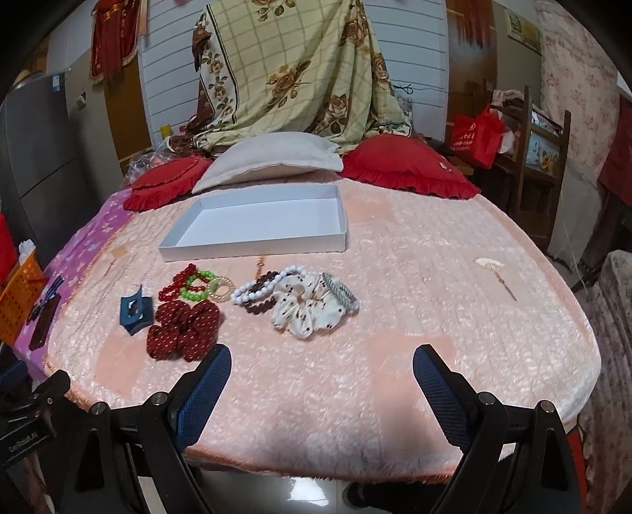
<question>the cream scrunchie near (306, 307), width
No need to be exact.</question>
<answer>Probably around 74 millimeters.</answer>
<question>Please tell me whether the white tray near (281, 218) or the cream scrunchie near (306, 307) is farther from the camera.</question>
<answer>The more distant is the white tray.</answer>
<question>Could you tell me how far apart the cream scrunchie near (306, 307) and the blue clip near (137, 307) really are? No need to be exact.</question>
<answer>Approximately 253 millimeters.</answer>
